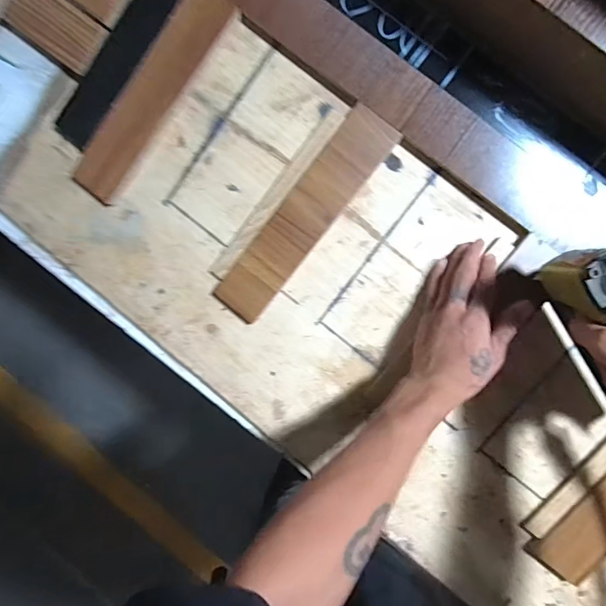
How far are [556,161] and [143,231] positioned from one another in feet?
1.556

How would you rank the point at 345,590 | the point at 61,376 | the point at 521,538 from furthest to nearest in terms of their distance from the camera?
the point at 61,376
the point at 521,538
the point at 345,590

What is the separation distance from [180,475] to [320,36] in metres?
1.331

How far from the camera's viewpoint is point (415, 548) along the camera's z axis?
50.9 centimetres

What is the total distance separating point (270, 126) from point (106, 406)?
1268 mm

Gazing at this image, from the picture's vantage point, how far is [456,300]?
41.5cm

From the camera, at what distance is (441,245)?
0.468m

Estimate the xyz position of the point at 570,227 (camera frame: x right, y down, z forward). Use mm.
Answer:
(280, -79, 432)

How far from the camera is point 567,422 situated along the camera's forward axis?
0.468 m

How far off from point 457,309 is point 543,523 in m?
0.283

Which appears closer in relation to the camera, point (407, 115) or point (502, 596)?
point (407, 115)

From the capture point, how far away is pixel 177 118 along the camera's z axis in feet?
1.625

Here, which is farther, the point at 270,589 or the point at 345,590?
the point at 345,590

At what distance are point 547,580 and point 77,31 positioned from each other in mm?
844

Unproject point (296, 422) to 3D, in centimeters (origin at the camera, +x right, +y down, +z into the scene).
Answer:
(-0.7, 14.5, 51.6)

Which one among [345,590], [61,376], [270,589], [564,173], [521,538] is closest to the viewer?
[270,589]

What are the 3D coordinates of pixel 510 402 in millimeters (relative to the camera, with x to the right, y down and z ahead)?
(237, 113, 478)

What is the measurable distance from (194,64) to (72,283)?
12.36 inches

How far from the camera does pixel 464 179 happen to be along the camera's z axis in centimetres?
44.8

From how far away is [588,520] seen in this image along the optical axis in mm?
465

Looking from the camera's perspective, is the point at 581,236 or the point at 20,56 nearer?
the point at 581,236

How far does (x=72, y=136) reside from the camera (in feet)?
1.687

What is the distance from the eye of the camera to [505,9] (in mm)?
427
